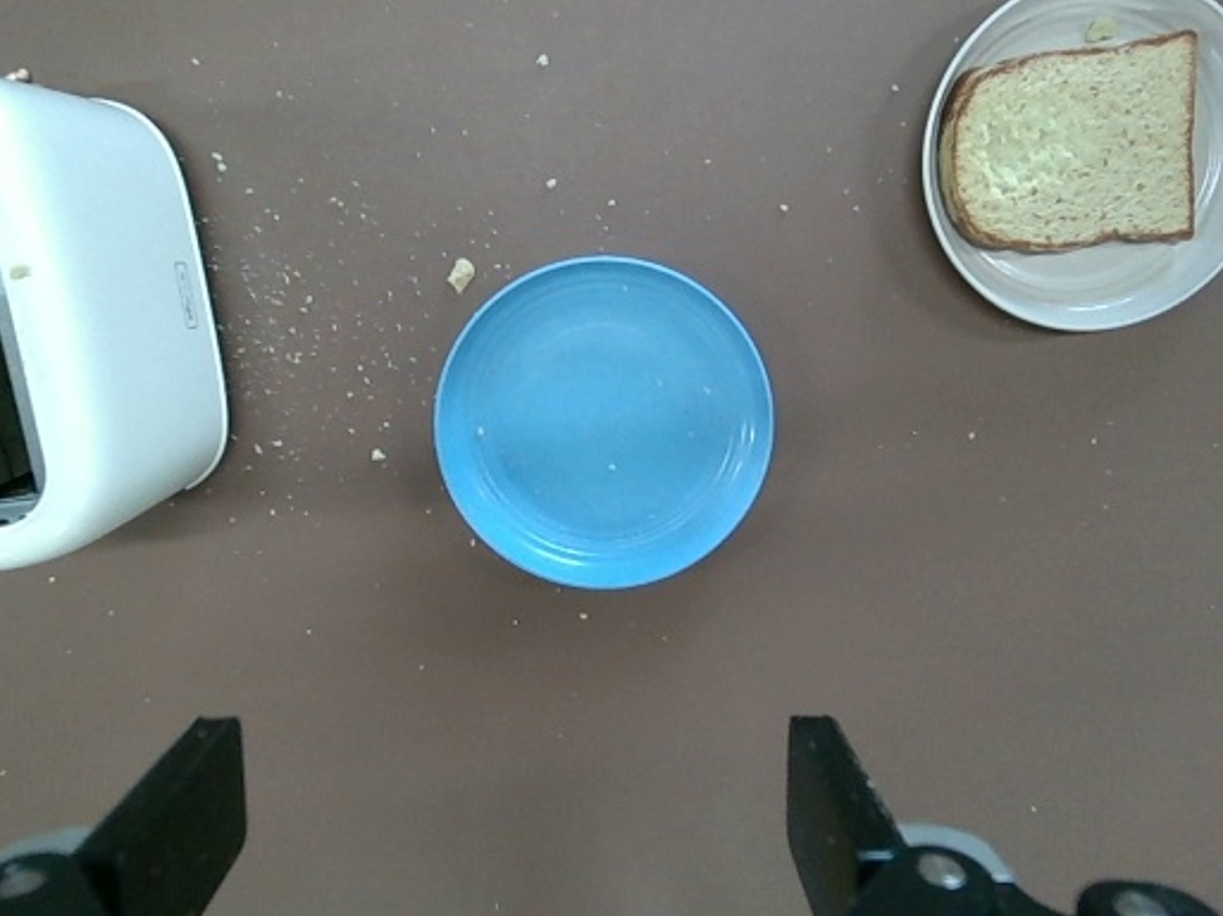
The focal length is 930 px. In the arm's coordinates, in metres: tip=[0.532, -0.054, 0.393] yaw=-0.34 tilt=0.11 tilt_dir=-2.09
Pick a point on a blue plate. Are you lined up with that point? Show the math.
Blue plate: at (604, 394)
Going straight down, the gripper lands at: (573, 365)
Error right in the picture: about 0.018 m
Error up in the picture: about -0.019 m
Picture right, in the arm's axes = (cos(yaw), sin(yaw)) = (cos(-0.34), sin(-0.34)) = (0.943, -0.333)
Picture up, in the arm's axes = (-sin(yaw), cos(yaw)) = (0.333, 0.943)
Move = error right * picture right + error up * picture up = 0.018 * (0.943, -0.333) + (-0.019) * (0.333, 0.943) = (0.011, -0.024) m
New position = tip + move = (0.532, -0.054) + (0.011, -0.024) = (0.543, -0.078) m
Distance to move = sqrt(0.011^2 + (-0.024)^2) = 0.026 m
Lined up (within 0.02 m)? 0.026 >= 0.02, so no
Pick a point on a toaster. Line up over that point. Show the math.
Toaster: at (22, 208)
Going straight down, the gripper lands at: (573, 365)
Error right in the picture: about -0.227 m
Error up in the picture: about 0.096 m
Picture right, in the arm's axes = (cos(yaw), sin(yaw)) = (cos(-0.34), sin(-0.34)) = (0.943, -0.333)
Picture up, in the arm's axes = (-sin(yaw), cos(yaw)) = (0.333, 0.943)
Move = error right * picture right + error up * picture up = -0.227 * (0.943, -0.333) + 0.096 * (0.333, 0.943) = (-0.182, 0.166) m
New position = tip + move = (0.532, -0.054) + (-0.182, 0.166) = (0.350, 0.112) m
Distance to move = sqrt((-0.182)^2 + 0.166^2) = 0.246 m
Lined up before the move (within 0.02 m)? 0.246 >= 0.02, so no
